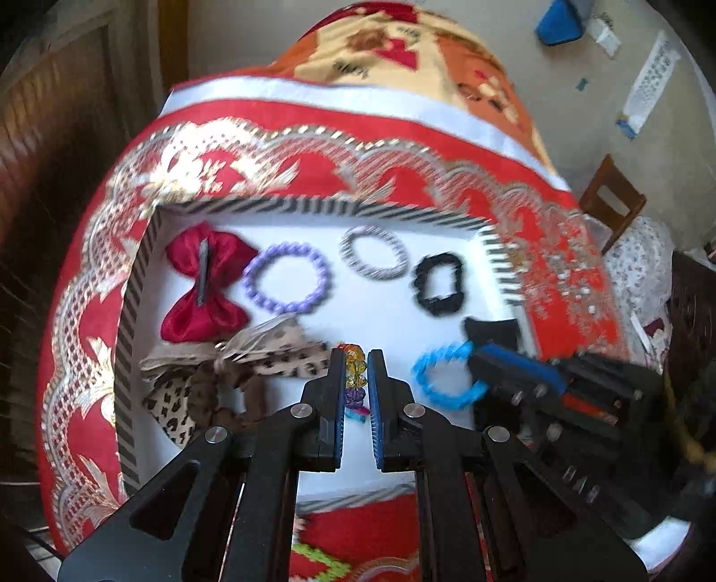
real distance the spot at pixel (239, 420) to the spot at pixel (435, 440) (centimetres): 12.9
the tray at (313, 206) to the spot at pixel (346, 170) straight line (centimetres): 7.9
measured depth of the tray at (313, 206) (centimetres): 22.5
camera range to the black scrunchie at (439, 286) (centimetres): 25.3
the spot at pixel (346, 170) vs the spot at pixel (237, 287) nearer camera: spot at pixel (237, 287)
greater camera distance (the spot at pixel (435, 440), the red satin bow at (206, 279)): red satin bow at (206, 279)
farther from viewpoint the spot at pixel (304, 347) vs the spot at pixel (368, 162): spot at pixel (368, 162)
lens-to-leopard-print bow at (251, 358) distance (centimetres): 16.2
